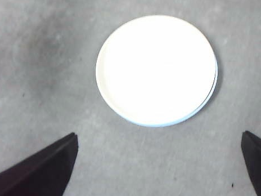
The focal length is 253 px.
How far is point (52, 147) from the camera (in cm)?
10.4
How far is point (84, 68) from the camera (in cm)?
48.2
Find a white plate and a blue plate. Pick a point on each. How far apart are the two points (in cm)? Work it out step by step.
White plate: at (156, 69), depth: about 46.1 cm
Blue plate: at (213, 85), depth: about 41.2 cm
Gap in the image plane: about 9.6 cm
Depth gap = 46.1 - 41.2 = 4.9 cm
Distance = sqrt(gap in the image plane^2 + depth gap^2) = sqrt(9.6^2 + 4.9^2) = 10.8 cm
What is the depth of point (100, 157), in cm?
40.2
